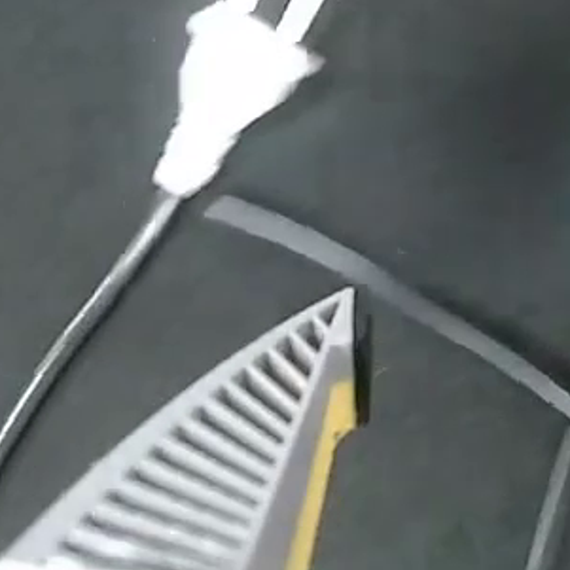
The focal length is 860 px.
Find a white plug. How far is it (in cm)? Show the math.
Pixel: (245, 65)
Opposite edges: (188, 30), (269, 109)
Size in pixels = sqrt((269 - 188)**2 + (109 - 30)**2) = 113 px
Actual size ~ 2.6 cm
Distance = focal length * actual size / size in pixels = 860 * 2.6 / 113 = 19.8 cm
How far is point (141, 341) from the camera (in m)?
0.194
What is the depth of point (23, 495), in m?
0.195
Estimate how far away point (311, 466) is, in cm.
10.3
